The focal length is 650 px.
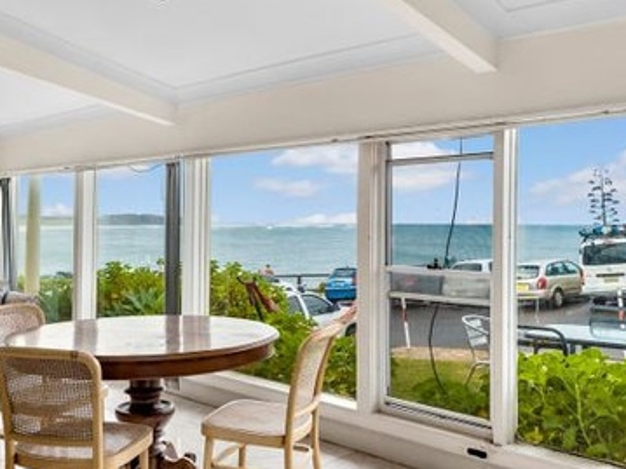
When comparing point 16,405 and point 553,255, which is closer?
point 16,405

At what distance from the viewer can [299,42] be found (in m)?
3.72

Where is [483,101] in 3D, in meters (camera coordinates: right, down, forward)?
(0.86, -0.67, 3.36)

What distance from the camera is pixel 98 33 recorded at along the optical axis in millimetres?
3871

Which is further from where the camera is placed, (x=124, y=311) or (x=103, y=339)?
(x=124, y=311)

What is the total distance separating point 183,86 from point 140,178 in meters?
1.36

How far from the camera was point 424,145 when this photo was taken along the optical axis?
384 centimetres

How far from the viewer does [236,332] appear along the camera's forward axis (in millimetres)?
3291

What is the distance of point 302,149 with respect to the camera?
14.6 ft

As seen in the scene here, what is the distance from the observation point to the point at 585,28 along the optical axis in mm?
3008

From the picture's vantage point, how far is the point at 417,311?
3.91 metres

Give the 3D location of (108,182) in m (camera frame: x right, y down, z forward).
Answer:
(-1.93, -0.49, 6.03)

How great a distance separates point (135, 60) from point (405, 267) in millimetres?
2227

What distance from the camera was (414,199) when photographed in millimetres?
3916

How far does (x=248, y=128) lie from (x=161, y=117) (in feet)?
2.69

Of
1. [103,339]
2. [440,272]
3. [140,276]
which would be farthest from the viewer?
[140,276]

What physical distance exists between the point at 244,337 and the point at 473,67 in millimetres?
1732

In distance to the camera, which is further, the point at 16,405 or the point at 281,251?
the point at 281,251

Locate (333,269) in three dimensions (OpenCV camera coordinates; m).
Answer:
(0.14, 0.24, 4.57)

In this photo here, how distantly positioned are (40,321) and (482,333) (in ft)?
8.16

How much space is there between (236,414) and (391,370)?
4.22ft

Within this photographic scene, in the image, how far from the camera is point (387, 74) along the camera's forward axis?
3759 mm

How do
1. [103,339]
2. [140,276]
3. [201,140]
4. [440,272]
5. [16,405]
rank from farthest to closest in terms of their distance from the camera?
[140,276]
[201,140]
[440,272]
[103,339]
[16,405]
